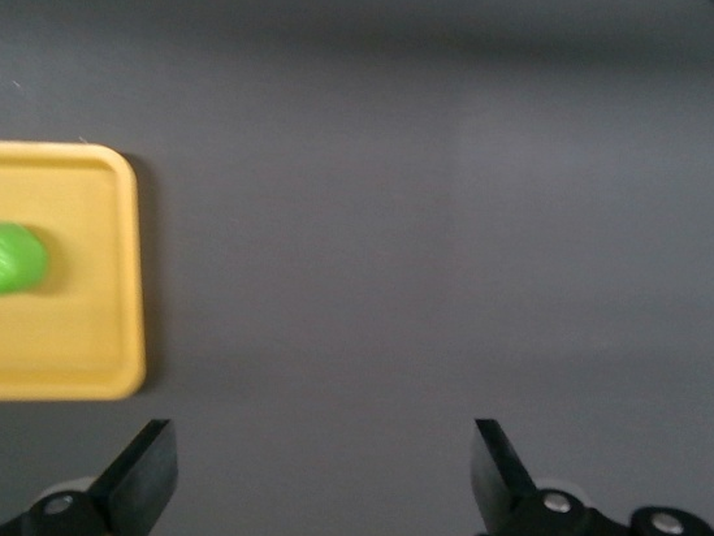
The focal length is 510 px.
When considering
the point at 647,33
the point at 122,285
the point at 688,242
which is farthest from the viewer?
the point at 688,242

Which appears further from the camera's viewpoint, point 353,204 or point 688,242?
point 688,242

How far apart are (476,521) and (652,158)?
0.480 meters

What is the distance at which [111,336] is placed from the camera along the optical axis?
542 mm

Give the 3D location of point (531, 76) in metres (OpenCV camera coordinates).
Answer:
(0.187, -0.206, 0.539)

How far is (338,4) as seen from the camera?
0.507 m

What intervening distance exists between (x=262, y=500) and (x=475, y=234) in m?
0.398

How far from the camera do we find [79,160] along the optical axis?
0.492 meters

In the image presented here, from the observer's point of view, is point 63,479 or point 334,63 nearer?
point 334,63

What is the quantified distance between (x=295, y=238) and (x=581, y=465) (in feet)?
1.478

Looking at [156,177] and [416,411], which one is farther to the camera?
[416,411]

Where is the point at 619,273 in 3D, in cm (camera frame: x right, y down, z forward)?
(30.6, 0.7, 58.9)

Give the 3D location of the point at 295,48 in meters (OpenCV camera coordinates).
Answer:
(-0.063, -0.225, 0.510)

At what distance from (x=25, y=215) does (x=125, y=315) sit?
0.490 ft

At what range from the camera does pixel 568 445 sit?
623 millimetres

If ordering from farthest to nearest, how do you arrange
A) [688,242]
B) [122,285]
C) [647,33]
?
1. [688,242]
2. [647,33]
3. [122,285]

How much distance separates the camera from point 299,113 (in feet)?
1.711

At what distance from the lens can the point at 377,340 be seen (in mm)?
574

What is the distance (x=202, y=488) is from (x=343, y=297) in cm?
28.1

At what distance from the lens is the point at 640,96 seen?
55.5 centimetres

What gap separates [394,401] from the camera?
0.590m

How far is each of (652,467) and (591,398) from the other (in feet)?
0.432

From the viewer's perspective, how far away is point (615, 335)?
0.603 meters
